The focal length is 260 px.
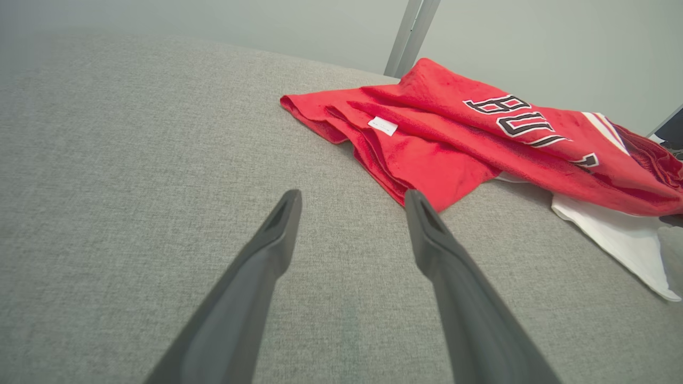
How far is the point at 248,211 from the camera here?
17.3cm

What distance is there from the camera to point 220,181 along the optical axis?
184mm

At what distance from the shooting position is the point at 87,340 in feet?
0.38

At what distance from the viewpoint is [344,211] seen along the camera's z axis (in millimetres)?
192

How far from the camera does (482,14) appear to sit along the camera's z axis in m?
0.62

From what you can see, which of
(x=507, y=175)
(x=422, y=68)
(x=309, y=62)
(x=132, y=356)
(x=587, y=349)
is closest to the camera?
(x=132, y=356)

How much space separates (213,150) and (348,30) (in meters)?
0.56

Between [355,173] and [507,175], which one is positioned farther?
[507,175]

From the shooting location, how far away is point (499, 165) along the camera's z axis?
242mm

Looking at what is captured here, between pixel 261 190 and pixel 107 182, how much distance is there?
0.10 meters

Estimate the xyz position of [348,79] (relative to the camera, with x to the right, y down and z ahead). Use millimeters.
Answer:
(11, -143, 355)

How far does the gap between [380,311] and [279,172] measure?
4.76 inches

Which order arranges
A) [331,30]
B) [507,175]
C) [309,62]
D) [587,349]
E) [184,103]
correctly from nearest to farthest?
1. [587,349]
2. [184,103]
3. [507,175]
4. [309,62]
5. [331,30]

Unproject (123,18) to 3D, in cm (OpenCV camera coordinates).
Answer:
(-48.5, -37.1, 55.2)

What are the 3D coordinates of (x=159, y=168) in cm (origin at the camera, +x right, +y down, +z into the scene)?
(-12.6, -1.1, 17.9)

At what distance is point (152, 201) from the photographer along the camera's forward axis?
162mm

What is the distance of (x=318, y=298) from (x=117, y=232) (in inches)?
4.83

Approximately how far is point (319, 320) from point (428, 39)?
2.379 feet

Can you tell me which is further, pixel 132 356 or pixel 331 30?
pixel 331 30

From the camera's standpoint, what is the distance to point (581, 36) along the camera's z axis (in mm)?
662

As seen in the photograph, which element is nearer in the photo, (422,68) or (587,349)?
(587,349)

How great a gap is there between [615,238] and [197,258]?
374 millimetres

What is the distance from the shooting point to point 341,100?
27.4cm
